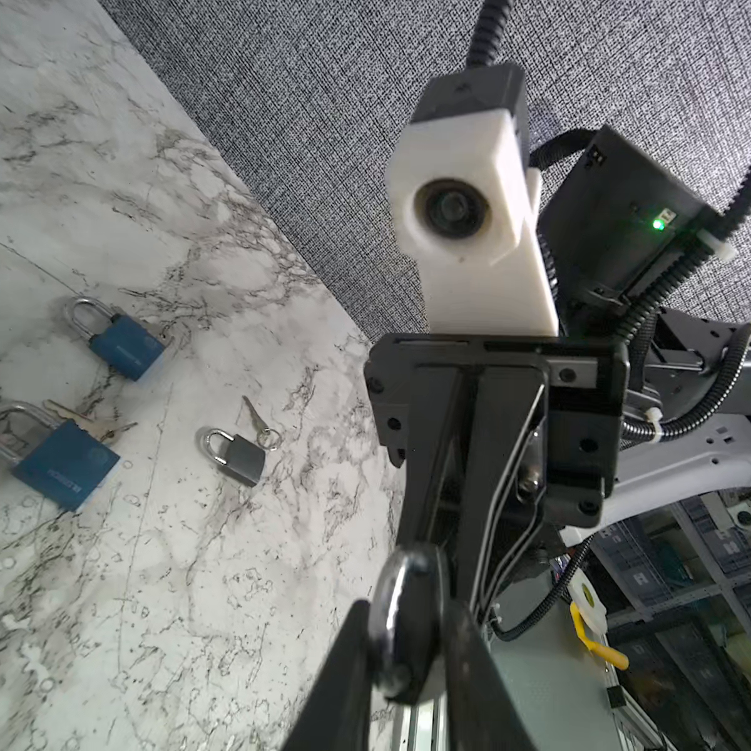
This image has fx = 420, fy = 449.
Operator: Determine whether a 6.8 cm forward translation of the gripper leaves the fingertips short of the point level with the larger blue padlock located at (65, 465).
A) Yes
B) No
Robot: A
Operator: Is the smaller blue padlock located at (127, 345) at a distance of at most 10 cm from the gripper's fingertips, in a straight line?
A) Yes
B) No
Robot: B
Operator: Should the gripper translate right or left in the image frame to increase separation from the larger blue padlock located at (65, 465)?
A) right
B) left
Robot: A
Operator: Within the camera frame, is the larger blue padlock located at (65, 465) situated up or down from the smaller blue padlock located at (127, 345)?
A) down
B) up
Robot: A
